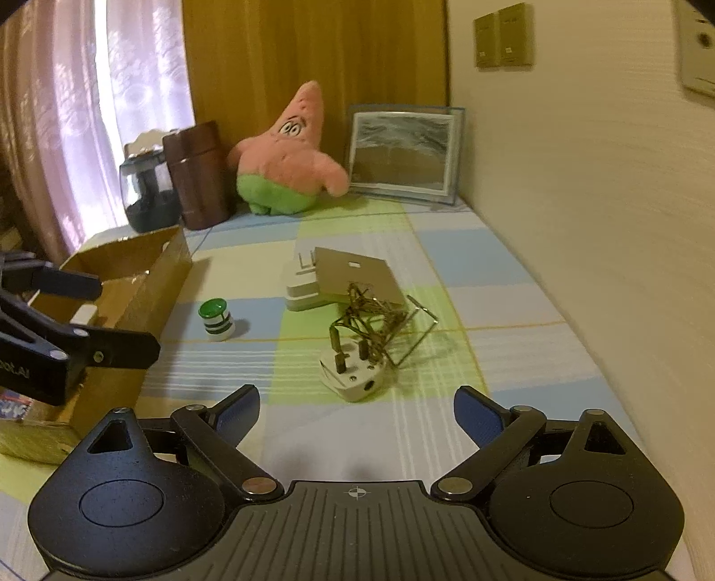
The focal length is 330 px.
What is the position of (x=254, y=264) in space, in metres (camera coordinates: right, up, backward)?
(-0.138, 0.060, -0.435)

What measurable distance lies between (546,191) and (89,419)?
484 millimetres

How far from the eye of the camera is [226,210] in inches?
22.83

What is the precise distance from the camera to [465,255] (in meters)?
0.414

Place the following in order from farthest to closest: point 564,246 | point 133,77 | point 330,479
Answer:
point 133,77 → point 564,246 → point 330,479

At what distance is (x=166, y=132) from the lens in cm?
100.9

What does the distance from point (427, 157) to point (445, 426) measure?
17.84 inches

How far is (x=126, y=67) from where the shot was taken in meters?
0.970

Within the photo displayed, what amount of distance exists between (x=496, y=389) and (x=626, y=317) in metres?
0.131

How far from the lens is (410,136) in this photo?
20.37 inches

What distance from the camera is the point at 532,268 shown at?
37.3cm

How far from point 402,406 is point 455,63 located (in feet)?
1.965

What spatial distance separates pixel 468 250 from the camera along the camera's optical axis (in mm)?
424

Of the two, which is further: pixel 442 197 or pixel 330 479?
pixel 442 197

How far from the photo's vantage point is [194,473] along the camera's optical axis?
0.056 metres

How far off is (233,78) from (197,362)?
536 mm

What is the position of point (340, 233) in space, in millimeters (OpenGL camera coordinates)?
(-23, 111, -486)

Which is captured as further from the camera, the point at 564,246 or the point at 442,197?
the point at 442,197

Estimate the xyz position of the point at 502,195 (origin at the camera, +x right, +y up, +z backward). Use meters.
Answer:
(0.209, 0.163, -0.426)

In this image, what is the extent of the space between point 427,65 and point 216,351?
1.999ft

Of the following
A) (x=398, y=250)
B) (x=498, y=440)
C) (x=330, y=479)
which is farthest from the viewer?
(x=398, y=250)

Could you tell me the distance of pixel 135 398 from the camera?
254mm

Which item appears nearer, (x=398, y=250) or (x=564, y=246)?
(x=564, y=246)
